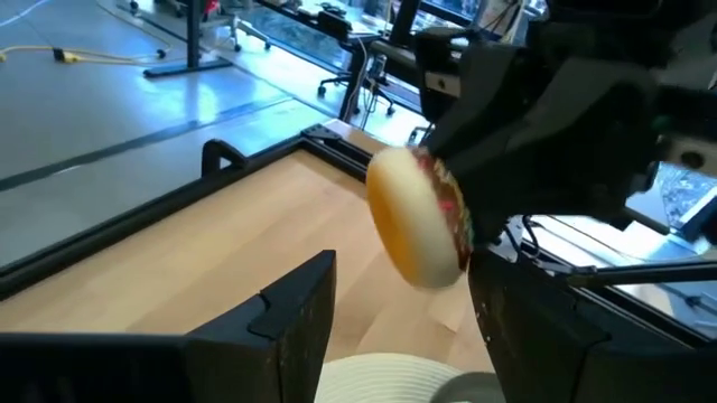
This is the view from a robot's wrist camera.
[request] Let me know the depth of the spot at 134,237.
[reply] 42.4cm
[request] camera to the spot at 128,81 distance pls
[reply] 263.5cm
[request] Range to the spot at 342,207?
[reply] 59.6cm
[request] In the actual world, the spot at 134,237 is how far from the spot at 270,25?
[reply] 426.2cm
